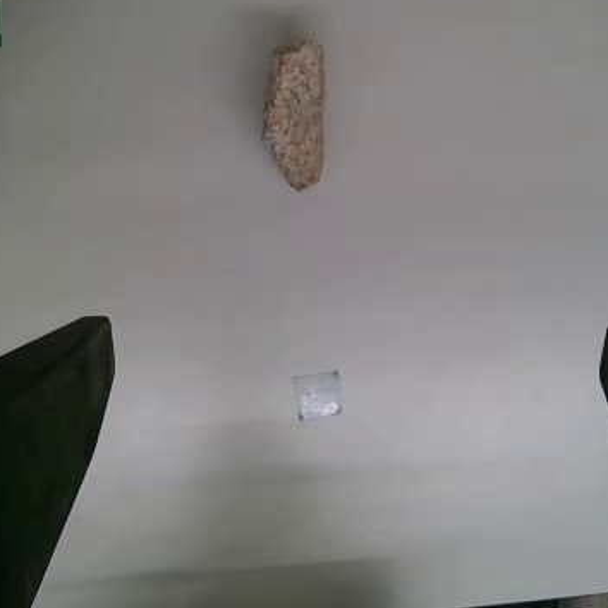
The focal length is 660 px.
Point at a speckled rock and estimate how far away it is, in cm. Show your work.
Position in the image: (296, 86)
Edges: (293, 45), (293, 188)
Size in the image = 188 − 45 = 143 px
Real size ≈ 6.5 cm
Distance from the camera = focal length × real size / size in the image = 660 × 6.5 / 143 = 30.0 cm
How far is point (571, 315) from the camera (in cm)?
36.0
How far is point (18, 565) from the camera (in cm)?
7.7
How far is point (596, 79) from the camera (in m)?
0.339
